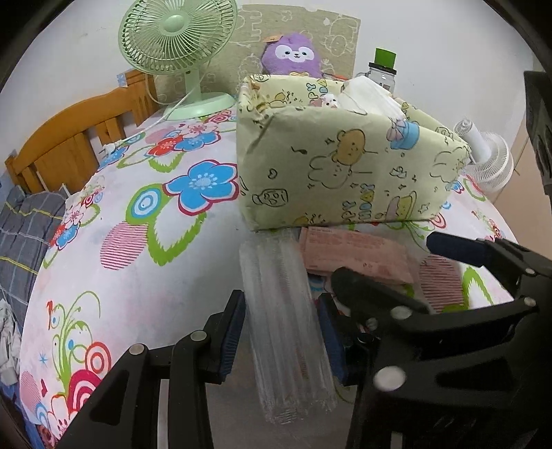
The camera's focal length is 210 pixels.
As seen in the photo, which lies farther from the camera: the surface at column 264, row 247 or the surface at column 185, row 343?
The surface at column 264, row 247 sits farther back.
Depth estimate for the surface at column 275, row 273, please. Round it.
About 13 centimeters.
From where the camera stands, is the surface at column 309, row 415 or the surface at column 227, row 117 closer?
The surface at column 309, row 415 is closer to the camera.
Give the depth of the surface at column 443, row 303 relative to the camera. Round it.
13 centimeters.
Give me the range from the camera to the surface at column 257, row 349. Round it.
11 centimeters.
